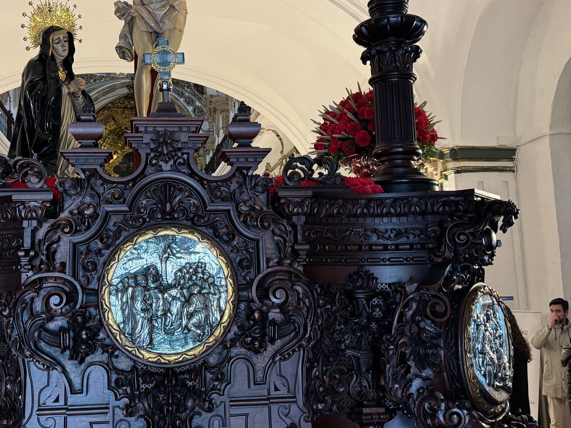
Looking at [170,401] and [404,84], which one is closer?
[170,401]

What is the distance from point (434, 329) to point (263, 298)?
1.57 ft

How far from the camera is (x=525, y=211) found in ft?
26.2

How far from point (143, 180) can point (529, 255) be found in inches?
256

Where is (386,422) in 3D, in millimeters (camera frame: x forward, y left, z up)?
(2164, -264, -552)

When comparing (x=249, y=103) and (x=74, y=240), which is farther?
(x=249, y=103)

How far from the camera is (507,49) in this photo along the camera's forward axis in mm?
7876

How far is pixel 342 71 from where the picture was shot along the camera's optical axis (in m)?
10.6

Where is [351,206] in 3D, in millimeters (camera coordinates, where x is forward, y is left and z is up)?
(2180, -178, 22)

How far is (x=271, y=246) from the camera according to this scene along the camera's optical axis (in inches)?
82.4

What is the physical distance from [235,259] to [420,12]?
6054 millimetres

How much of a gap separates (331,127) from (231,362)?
3.96 ft

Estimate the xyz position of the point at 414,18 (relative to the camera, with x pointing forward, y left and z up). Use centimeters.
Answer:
(247, -40, 61)

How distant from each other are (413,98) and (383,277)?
58 centimetres

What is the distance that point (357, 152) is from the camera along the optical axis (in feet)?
9.75

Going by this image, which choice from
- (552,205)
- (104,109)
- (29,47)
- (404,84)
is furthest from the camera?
(104,109)

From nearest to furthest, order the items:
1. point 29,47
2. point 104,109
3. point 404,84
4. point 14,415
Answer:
point 14,415 → point 404,84 → point 29,47 → point 104,109

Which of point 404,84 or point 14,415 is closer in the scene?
point 14,415

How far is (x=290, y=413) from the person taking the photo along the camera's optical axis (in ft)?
6.78

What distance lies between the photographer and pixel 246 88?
11.9 metres

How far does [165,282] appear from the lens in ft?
6.64

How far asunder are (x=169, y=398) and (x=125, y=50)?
1.63 meters

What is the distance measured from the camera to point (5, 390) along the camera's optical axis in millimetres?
1980
